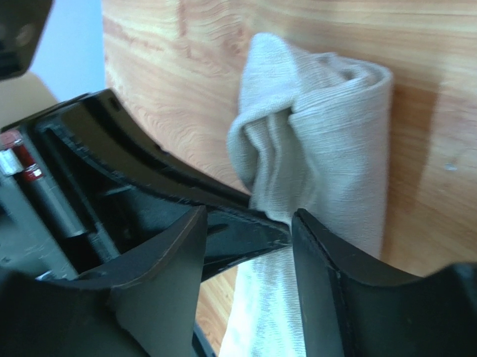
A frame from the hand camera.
Along the gripper's pointing direction, the cloth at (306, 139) lies ahead of the fingertips by 0.9 centimetres.
Measured left/right from the fingertips, the cloth sits 2.3 centimetres right.
